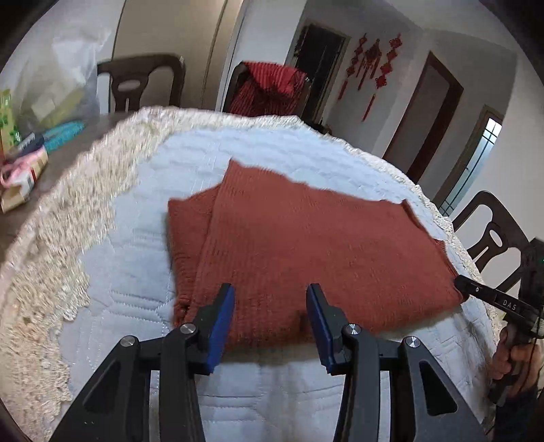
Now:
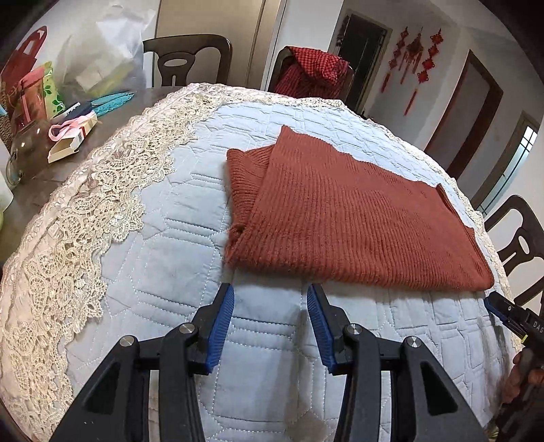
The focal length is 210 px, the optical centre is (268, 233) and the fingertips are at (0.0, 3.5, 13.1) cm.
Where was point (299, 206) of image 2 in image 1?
[248, 263]
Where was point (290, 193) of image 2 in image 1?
[238, 248]
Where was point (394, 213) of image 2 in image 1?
[358, 246]
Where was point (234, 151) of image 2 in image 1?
[174, 202]
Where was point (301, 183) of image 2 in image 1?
[250, 232]
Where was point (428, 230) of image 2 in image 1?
[395, 256]
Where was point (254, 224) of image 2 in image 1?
[199, 295]
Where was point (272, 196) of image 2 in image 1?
[218, 255]
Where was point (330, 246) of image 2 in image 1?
[287, 308]
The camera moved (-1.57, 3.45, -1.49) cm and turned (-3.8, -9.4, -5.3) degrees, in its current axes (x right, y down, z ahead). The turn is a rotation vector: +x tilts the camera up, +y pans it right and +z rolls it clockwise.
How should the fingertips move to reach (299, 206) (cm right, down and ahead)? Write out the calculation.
In image 1: (248, 263)
Lens distortion: small
Corrected for the turn = (248, 263) rotated by (3.8, 9.4, 5.3) degrees = (280, 248)
Parallax in y = 248 - 206 = 42 px
Pixels from centre = 248 - 233 = 15 px
Depth = (focal length * move down - pixels from centre * move ahead) / parallax = (210 * 3.45 - 15 * (-1.49)) / 42 = (724.5 - (-22.35)) / 42 = 746.85 / 42 = 17.8 cm
Right of the camera = (x - centre x) * depth / focal length = (299 - 268) * 17.8 / 210 = 2.6 cm
Down from the camera = (y - centre y) * depth / focal length = (206 - 233) * 17.8 / 210 = -2.3 cm
From the fingertips = (right, down, depth) - fingertips = (2.6, -2.3, 17.8) - (0.0, 3.5, 13.1) = (2.6, -5.8, 4.7) cm
Between the fingers? no
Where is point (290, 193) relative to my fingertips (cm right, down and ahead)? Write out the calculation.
In image 1: (238, 248)
Lens distortion: small
Corrected for the turn = (238, 248) rotated by (3.8, 9.4, 5.3) degrees = (272, 233)
Parallax in y = 233 - 193 = 40 px
Pixels from centre = 233 - 233 = 0 px
Depth = (focal length * move down - pixels from centre * move ahead) / parallax = (210 * 3.45 - 0 * (-1.49)) / 40 = (724.5 - 0) / 40 = 724.5 / 40 = 18.1 cm
Right of the camera = (x - centre x) * depth / focal length = (290 - 268) * 18.1 / 210 = 1.9 cm
Down from the camera = (y - centre y) * depth / focal length = (193 - 233) * 18.1 / 210 = -3.4 cm
From the fingertips = (right, down, depth) - fingertips = (1.9, -3.4, 18.1) - (0.0, 3.5, 13.1) = (1.9, -6.9, 5.0) cm
Between the fingers? no
